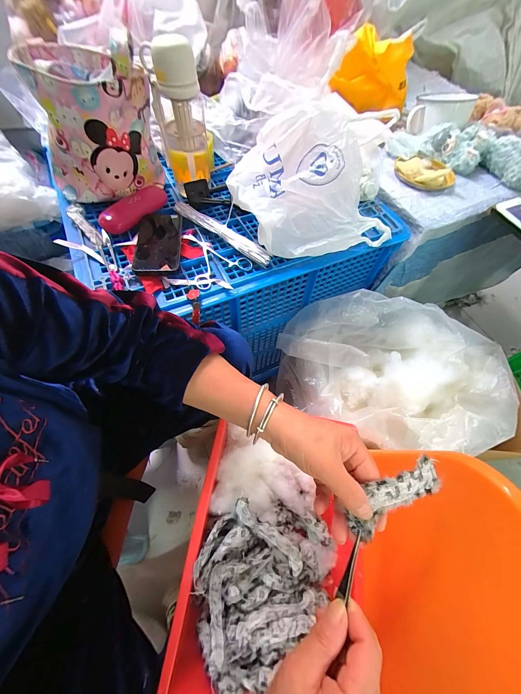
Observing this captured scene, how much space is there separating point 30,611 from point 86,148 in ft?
2.082

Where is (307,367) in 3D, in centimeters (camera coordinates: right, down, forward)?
(10.4, 4.6, 57.5)

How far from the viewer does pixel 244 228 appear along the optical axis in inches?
21.65

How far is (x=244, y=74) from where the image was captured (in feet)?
1.767

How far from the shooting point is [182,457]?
30.94 inches

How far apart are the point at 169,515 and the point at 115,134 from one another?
87.6 cm

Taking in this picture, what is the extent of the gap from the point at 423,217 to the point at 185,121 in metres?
0.528

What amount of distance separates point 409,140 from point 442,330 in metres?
0.545

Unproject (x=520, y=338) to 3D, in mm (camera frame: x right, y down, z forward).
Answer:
(1056, -33, 1048)

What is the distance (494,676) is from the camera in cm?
25.3

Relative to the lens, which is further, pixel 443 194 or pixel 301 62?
pixel 443 194

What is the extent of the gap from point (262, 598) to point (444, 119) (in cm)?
109.3

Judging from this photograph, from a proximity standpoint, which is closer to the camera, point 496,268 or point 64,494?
point 64,494

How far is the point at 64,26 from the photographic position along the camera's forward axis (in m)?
0.544

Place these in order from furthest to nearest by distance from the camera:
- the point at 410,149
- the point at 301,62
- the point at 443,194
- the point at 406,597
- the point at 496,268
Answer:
the point at 496,268
the point at 410,149
the point at 443,194
the point at 301,62
the point at 406,597

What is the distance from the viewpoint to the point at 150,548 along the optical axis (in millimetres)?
689

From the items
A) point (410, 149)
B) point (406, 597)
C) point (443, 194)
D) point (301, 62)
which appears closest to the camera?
point (406, 597)

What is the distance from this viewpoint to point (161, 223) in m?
0.623

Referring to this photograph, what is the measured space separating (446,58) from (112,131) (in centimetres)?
134.5

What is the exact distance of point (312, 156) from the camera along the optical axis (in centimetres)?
43.2

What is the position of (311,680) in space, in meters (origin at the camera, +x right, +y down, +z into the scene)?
(0.039, 0.253, 0.196)

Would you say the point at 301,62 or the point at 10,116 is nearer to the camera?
the point at 301,62

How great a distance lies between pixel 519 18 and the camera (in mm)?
967
